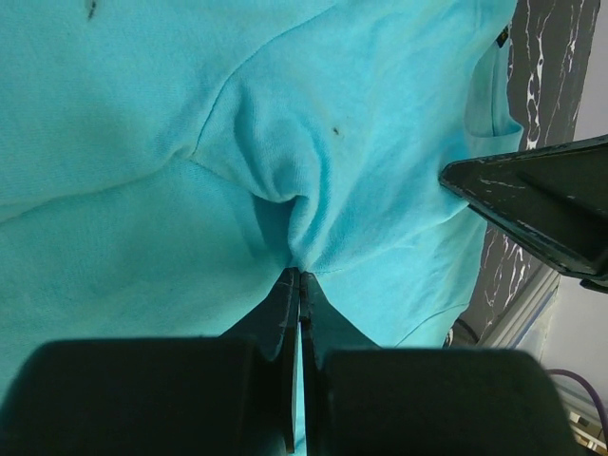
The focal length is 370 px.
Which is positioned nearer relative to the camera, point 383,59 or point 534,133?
point 383,59

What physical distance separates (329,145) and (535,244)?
0.117 meters

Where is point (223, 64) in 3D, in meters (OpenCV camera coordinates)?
(-0.024, -0.050, 0.110)

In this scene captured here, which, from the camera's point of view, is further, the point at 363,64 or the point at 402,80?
the point at 402,80

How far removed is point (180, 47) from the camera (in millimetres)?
101

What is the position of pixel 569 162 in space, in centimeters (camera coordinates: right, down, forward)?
(12.4, -3.2, 17.2)

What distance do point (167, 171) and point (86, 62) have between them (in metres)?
0.035

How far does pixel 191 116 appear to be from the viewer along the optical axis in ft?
0.351

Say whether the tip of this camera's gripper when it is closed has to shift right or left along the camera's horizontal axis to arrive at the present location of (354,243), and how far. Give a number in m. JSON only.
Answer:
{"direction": "right", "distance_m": 0.024}

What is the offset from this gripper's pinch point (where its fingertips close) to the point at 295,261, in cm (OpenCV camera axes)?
(-0.2, -0.7, 0.1)

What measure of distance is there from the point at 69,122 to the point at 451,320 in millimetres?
285

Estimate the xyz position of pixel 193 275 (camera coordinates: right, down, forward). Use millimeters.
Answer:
(-39, 15, 128)

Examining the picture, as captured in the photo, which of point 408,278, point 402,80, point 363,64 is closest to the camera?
point 363,64

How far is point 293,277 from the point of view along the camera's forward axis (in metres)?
0.133

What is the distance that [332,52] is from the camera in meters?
0.135

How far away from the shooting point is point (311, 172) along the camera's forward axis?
134 millimetres

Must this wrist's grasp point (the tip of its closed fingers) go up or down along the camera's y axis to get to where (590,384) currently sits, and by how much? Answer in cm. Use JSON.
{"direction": "down", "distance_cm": 23.1}

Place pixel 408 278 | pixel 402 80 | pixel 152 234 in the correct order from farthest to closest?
pixel 408 278, pixel 402 80, pixel 152 234

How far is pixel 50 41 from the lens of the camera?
8.3cm

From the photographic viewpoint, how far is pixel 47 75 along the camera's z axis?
8.4 centimetres

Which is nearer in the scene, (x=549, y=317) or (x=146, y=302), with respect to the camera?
(x=146, y=302)

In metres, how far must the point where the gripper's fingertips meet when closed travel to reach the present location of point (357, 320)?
0.073

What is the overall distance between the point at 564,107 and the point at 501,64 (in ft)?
0.574

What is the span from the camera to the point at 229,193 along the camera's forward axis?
0.128m

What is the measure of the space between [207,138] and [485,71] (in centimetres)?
18.4

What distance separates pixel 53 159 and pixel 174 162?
32mm

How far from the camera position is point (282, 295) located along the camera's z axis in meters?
0.111
